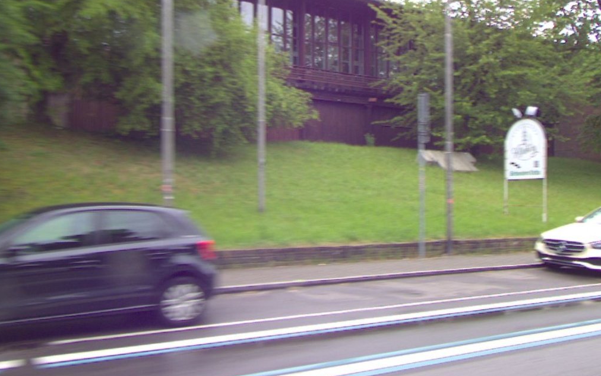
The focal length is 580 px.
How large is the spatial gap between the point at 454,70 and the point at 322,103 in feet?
31.5

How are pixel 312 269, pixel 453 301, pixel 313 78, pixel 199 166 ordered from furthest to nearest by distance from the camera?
pixel 313 78 > pixel 199 166 > pixel 312 269 > pixel 453 301

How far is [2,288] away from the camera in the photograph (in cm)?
600

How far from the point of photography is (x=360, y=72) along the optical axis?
1444 inches

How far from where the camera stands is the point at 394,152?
2836 centimetres

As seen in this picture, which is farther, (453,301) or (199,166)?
(199,166)

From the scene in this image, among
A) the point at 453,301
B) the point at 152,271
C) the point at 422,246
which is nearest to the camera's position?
the point at 152,271

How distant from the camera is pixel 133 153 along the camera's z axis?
61.7ft

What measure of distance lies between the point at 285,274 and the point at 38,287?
511 centimetres

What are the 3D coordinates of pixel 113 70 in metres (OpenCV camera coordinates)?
(-6.51, -3.92, 20.32)

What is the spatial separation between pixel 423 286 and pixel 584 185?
22390 mm

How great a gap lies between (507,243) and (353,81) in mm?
22262

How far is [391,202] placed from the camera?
17.7 meters

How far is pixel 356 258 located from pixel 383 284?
8.65ft

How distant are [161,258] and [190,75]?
1266 cm

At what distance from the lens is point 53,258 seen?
6301 millimetres

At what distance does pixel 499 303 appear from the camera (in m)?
8.39

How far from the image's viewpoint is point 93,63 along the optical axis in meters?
21.6

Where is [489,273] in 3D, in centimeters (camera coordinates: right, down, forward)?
(365, 159, 1135)

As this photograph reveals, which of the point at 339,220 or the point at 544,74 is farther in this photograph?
the point at 544,74

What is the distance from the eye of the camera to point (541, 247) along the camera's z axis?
1250 centimetres

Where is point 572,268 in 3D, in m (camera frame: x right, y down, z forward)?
(5.66, 1.62, 12.20)

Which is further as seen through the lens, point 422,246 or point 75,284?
point 422,246
